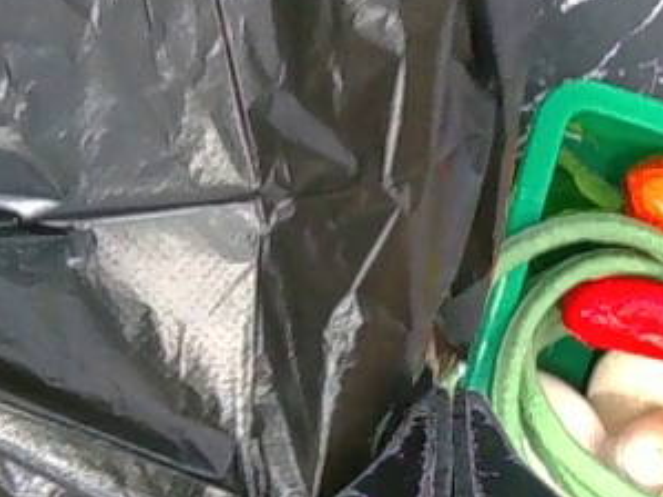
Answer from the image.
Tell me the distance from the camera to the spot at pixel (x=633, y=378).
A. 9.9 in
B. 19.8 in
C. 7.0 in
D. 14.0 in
D
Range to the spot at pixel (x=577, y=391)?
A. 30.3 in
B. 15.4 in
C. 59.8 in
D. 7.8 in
B
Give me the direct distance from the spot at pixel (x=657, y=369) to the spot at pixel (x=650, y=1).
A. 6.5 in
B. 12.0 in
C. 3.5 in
A
